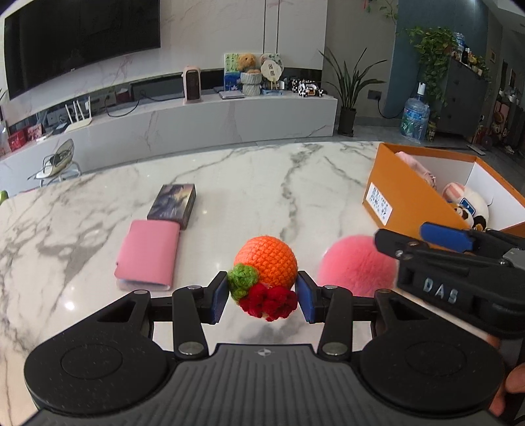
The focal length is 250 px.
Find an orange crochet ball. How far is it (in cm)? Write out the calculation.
Location: (268, 255)
Edges: (245, 244), (295, 278)
Apparent size = sqrt((295 - 245)**2 + (278 - 244)**2) = 60 px
Actual size ~ 3.7 cm
Depth = focal length * actual size / apparent size = 250 * 3.7 / 60 = 15.4 cm
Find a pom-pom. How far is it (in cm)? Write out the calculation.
Location: (243, 277)
Edges: (230, 270), (249, 289)
Apparent size = sqrt((249 - 230)**2 + (289 - 270)**2) = 27 px
Actual size ~ 1.5 cm
Depth = focal length * actual size / apparent size = 250 * 1.5 / 27 = 13.9 cm
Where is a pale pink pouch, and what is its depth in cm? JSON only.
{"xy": [148, 250], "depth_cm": 27.9}
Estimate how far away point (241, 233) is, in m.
0.339
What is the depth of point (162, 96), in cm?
144.4
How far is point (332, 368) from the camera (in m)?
0.053
